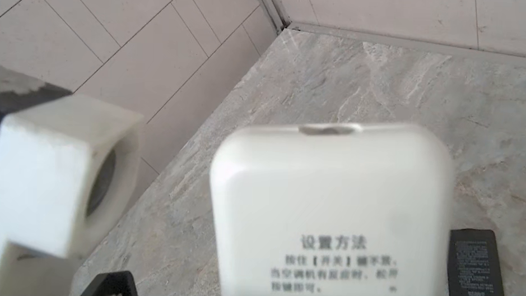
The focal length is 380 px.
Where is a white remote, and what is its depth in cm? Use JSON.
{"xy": [330, 198], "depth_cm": 7.6}
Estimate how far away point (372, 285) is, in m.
0.081
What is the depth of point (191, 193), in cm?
58.1
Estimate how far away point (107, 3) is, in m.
0.594
